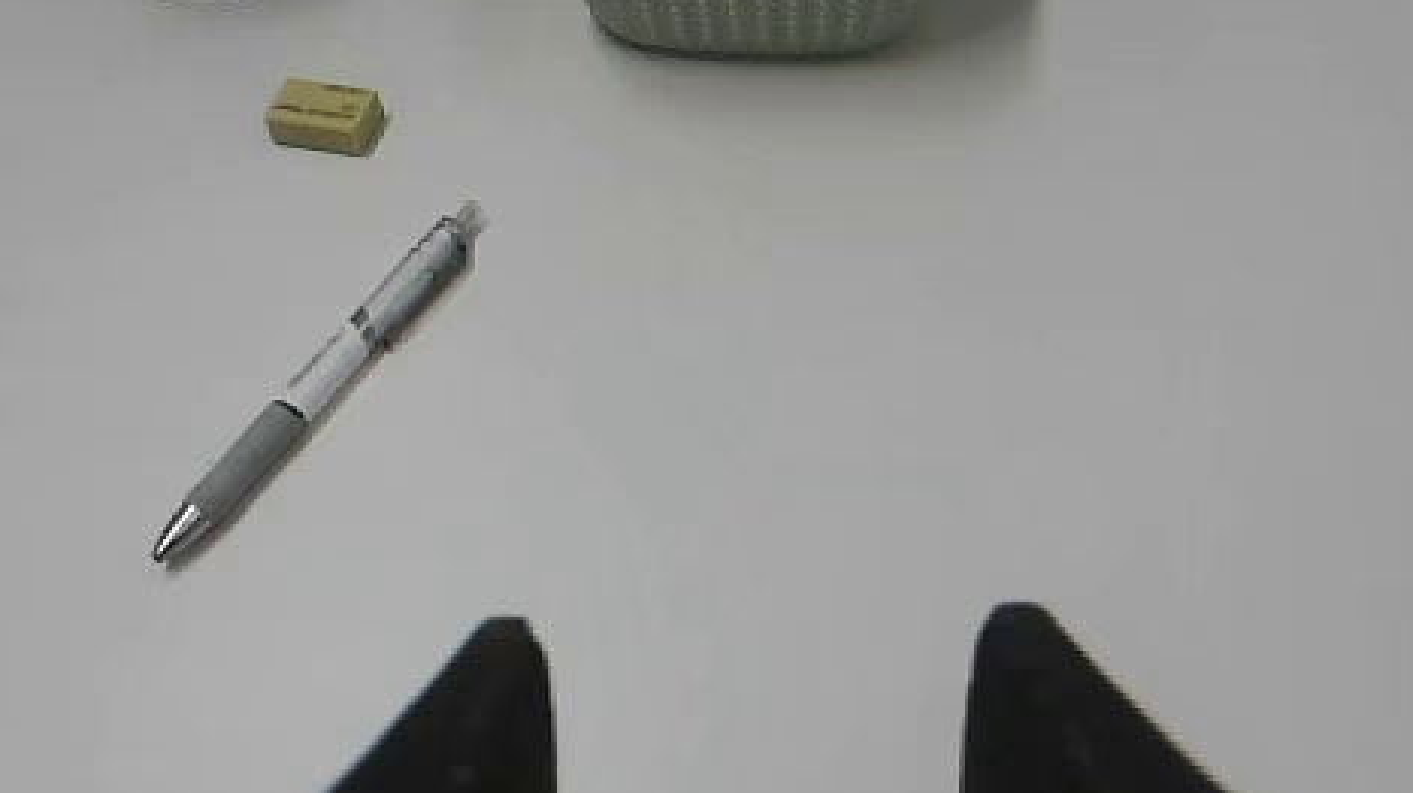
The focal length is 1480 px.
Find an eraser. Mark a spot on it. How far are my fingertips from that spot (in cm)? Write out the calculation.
Where the fingertips would meet: at (764, 730), depth: about 12.1 cm
Eraser: at (319, 113), depth: about 49.1 cm
Ahead = object depth - fingertip depth = 49.1 - 12.1 = 37.0 cm
Right of the fingertips: about -15.0 cm
Down from the fingertips: about -12.6 cm
Straight-line distance = sqrt(ahead^2 + right^2 + down^2) = sqrt(37.0^2 + (-15.0)^2 + (-12.6)^2) = 41.9 cm
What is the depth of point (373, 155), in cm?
49.3
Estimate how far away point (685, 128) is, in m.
0.499
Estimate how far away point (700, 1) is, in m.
0.496
